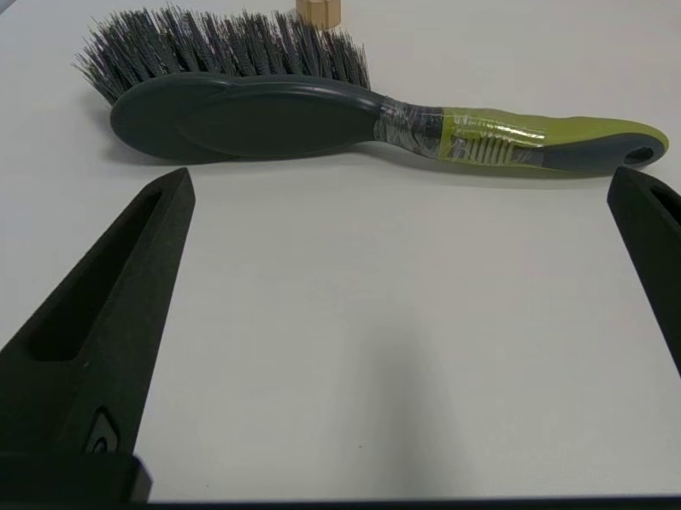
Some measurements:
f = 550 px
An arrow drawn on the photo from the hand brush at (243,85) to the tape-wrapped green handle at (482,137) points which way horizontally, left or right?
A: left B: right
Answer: B
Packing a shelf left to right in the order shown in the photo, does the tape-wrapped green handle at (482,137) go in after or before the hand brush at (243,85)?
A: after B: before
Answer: A
